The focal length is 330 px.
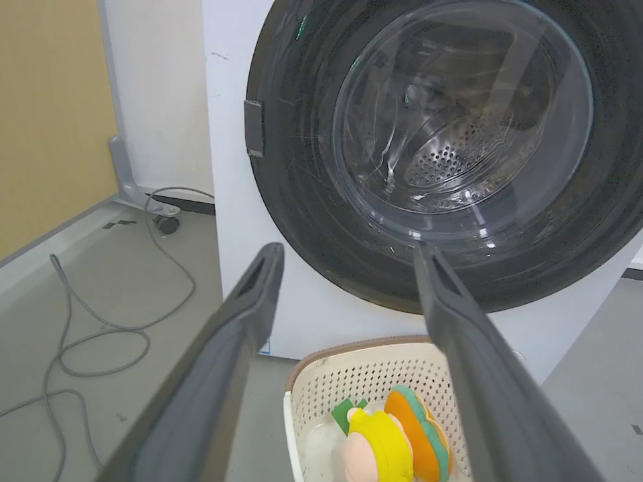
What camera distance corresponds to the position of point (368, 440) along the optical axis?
18.68 inches

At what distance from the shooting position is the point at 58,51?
2.506ft

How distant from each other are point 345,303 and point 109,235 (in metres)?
0.813

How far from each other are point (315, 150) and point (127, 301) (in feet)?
2.071

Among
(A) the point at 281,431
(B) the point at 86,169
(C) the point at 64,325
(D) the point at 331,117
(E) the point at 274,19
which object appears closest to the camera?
(E) the point at 274,19

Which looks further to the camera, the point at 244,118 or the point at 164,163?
the point at 164,163

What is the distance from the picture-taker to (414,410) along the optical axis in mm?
498

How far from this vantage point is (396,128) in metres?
0.422

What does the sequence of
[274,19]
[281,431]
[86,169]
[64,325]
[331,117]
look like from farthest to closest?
[86,169], [64,325], [281,431], [331,117], [274,19]

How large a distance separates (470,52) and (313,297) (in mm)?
408

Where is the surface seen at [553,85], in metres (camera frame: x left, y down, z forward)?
(-0.266, -0.180, 0.341)

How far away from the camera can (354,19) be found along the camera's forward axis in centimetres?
32.1

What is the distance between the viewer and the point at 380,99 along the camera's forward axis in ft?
1.309

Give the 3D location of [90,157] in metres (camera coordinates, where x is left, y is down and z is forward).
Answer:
(0.616, -0.223, 0.918)

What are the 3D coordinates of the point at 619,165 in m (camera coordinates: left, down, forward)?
(-0.337, -0.085, 0.327)

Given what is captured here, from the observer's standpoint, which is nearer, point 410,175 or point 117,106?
point 410,175

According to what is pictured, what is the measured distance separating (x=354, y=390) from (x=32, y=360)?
0.604m

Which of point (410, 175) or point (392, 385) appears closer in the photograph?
point (410, 175)

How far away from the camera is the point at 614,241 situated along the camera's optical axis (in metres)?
0.361

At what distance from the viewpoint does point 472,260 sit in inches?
17.37

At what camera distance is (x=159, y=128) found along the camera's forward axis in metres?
1.001

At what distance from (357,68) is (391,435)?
1.641 ft

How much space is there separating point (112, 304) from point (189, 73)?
61.6 cm
